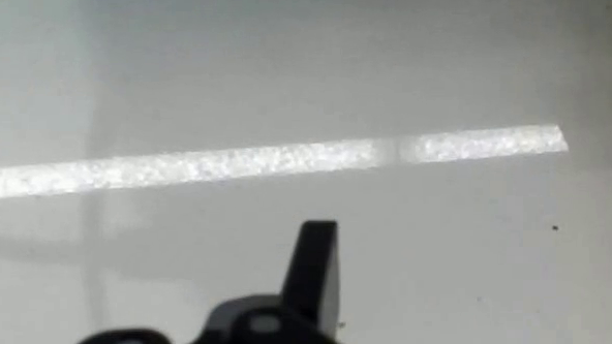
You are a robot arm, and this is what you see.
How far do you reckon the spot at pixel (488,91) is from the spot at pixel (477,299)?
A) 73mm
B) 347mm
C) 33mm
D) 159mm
A
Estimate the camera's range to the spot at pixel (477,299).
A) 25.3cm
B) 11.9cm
A
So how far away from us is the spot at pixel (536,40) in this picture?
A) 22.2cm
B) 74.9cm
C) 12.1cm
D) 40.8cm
A
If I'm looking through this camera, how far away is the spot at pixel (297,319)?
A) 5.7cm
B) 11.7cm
B
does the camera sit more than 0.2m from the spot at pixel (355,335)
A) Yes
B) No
A
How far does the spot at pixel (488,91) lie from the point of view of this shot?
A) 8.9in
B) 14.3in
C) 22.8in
A
